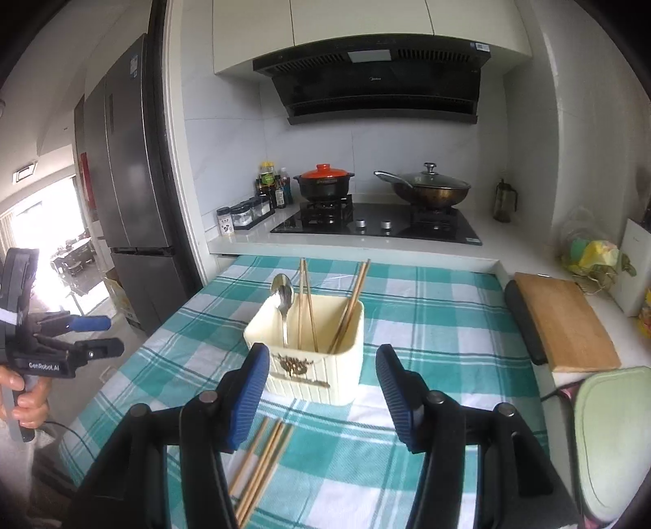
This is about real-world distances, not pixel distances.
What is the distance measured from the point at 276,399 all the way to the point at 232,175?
3.221 feet

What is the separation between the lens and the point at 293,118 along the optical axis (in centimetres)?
101.9

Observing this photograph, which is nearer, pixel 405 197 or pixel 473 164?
pixel 405 197

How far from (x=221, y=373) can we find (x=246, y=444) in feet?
0.547

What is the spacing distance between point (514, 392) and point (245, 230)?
1032mm

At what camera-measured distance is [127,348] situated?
1.572 m

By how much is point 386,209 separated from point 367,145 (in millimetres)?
348

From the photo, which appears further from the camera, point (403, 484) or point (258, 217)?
point (258, 217)

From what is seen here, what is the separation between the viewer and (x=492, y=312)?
495 millimetres

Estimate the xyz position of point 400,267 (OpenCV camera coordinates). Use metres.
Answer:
(0.230, -0.042, 0.704)

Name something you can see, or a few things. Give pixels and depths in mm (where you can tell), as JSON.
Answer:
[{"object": "wooden board", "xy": [565, 321]}, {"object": "red-lidded pot", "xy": [323, 183], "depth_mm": 909}, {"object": "green board", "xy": [610, 439]}, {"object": "fridge", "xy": [134, 174], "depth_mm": 806}, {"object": "metal spoon", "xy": [282, 293], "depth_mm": 416}, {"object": "wok", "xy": [427, 191], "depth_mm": 739}]

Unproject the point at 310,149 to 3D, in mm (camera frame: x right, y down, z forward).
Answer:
(-57, -687, 1170)

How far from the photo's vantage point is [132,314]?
1.620 m

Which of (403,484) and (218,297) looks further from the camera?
(218,297)

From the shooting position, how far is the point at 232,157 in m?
0.984

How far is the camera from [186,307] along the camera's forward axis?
639 mm

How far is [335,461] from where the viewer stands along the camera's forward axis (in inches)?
11.09

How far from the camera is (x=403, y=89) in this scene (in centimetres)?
76.8
